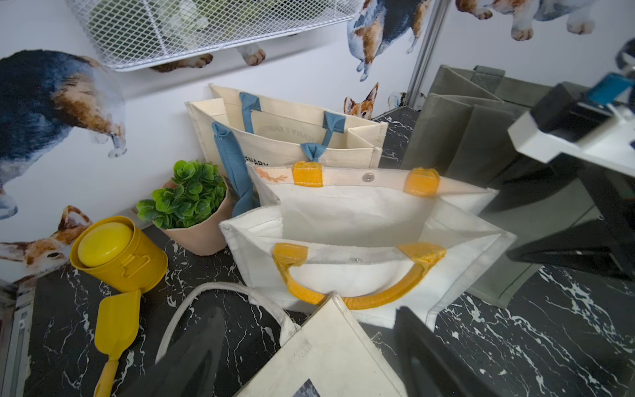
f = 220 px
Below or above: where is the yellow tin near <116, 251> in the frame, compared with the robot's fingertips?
Above.
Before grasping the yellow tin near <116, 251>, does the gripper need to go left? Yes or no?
Yes.
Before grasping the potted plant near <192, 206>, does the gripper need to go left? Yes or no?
Yes.
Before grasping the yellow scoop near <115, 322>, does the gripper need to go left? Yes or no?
Yes.
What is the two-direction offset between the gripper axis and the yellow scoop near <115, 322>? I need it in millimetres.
322mm to the left; 255mm down.
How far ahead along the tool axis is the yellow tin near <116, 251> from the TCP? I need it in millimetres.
About 209mm.
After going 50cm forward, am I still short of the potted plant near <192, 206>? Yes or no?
No.
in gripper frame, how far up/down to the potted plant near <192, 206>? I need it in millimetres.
94mm down.
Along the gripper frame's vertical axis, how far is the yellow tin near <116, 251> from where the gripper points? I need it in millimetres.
143mm down.
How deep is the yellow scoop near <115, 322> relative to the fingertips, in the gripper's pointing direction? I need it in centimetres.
About 17.5cm.
